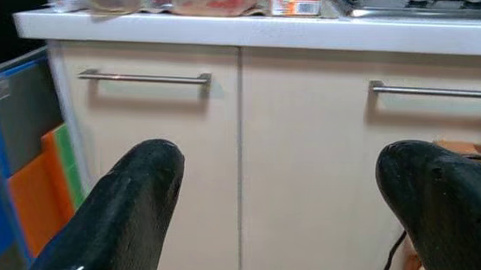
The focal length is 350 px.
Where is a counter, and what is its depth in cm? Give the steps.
Location: (320, 28)
Edges: (270, 46), (271, 17)
Apparent size = sqrt((271 - 270)^2 + (46 - 17)^2) = 29 px
Actual size ≈ 4.0 cm
Depth = focal length * actual size / apparent size = 350 * 4.0 / 29 = 48.3 cm
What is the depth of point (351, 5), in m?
0.529
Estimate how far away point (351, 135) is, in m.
0.538
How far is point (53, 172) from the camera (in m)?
0.602
